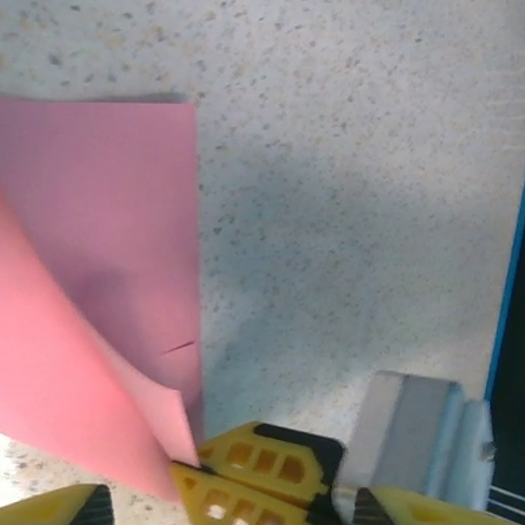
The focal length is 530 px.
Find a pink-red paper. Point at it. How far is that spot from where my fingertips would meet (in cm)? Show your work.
Where the fingertips would meet: at (232, 510), depth ~ 9.3 cm
Pink-red paper: at (70, 197), depth ~ 17.3 cm
Forward = object depth - fingertip depth = 17.3 - 9.3 = 8.0 cm
Right of the fingertips ~ -5.2 cm
Down from the fingertips ~ -7.4 cm
Distance = sqrt(forward**2 + right**2 + down**2) = sqrt(8.0**2 + (-5.2)**2 + (-7.4)**2) = 12.1 cm
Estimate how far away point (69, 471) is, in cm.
19.4
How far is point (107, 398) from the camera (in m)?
0.197
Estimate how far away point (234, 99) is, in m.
0.219
